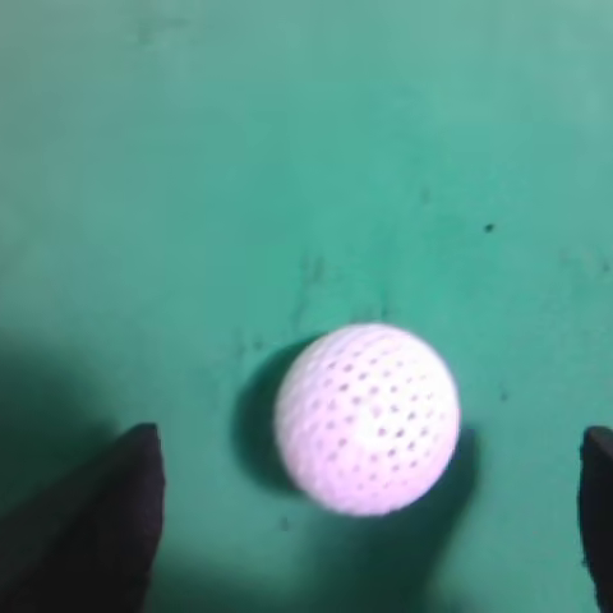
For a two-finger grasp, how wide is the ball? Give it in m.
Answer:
0.042m
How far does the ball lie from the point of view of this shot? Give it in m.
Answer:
0.129m
